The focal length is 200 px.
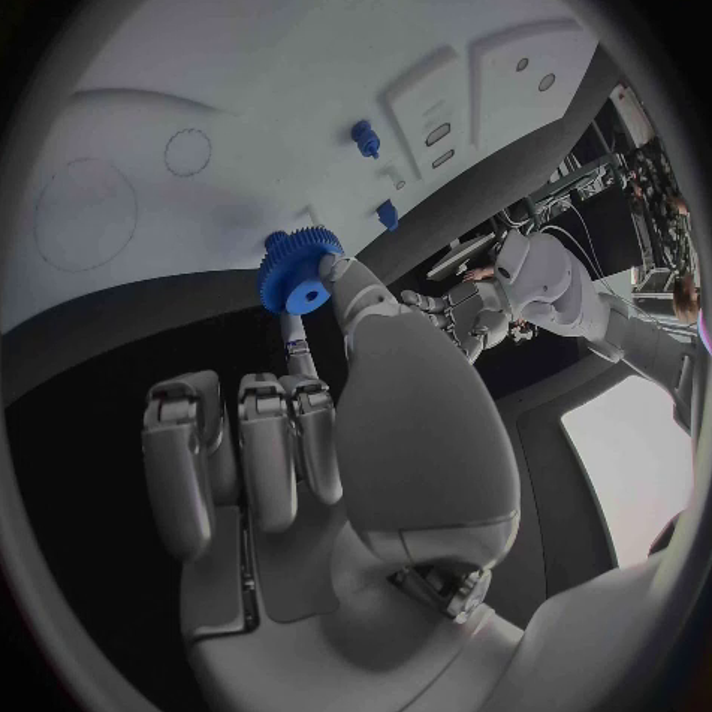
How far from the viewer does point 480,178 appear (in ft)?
0.789

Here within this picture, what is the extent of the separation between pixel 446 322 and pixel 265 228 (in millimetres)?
260

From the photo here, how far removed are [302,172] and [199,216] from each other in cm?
7.3

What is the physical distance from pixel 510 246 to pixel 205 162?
298 mm

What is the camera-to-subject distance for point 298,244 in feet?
0.361

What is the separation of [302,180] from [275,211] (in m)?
0.030

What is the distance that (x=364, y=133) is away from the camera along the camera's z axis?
0.322 feet

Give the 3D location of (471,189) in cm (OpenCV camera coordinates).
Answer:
(20.0, -22.8, 26.8)

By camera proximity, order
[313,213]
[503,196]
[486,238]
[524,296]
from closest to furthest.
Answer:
[313,213] → [524,296] → [503,196] → [486,238]

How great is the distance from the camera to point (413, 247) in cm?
44.2

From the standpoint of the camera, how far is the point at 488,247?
5.092 feet

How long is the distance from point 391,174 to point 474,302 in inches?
7.73

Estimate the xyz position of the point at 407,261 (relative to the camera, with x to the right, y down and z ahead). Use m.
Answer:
(0.147, -0.216, 0.540)

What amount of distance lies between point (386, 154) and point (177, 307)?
0.225m

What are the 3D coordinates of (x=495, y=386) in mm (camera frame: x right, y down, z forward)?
(2224, 388, 2753)

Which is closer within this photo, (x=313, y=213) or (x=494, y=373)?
(x=313, y=213)

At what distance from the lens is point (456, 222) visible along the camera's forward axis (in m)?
0.398

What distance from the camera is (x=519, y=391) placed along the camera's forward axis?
2.588 meters

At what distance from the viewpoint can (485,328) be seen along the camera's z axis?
222 millimetres

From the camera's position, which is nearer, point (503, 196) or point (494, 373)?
point (503, 196)

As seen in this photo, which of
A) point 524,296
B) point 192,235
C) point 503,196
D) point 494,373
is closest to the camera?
point 192,235

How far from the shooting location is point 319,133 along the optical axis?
9.2 centimetres
